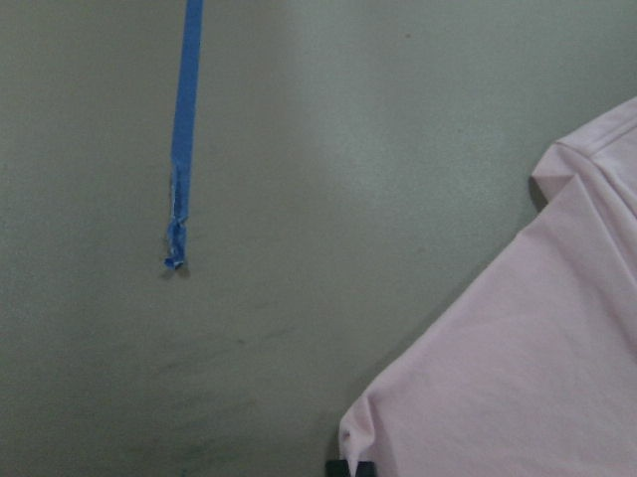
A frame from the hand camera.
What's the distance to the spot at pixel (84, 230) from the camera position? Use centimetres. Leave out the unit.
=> 19.9
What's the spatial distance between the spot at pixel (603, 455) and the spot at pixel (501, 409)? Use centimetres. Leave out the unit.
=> 3.8
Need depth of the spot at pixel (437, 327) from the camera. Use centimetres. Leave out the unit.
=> 18.4
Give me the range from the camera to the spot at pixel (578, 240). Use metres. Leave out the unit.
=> 0.203
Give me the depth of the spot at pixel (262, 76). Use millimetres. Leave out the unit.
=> 244
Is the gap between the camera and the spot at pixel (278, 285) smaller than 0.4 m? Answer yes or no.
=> yes
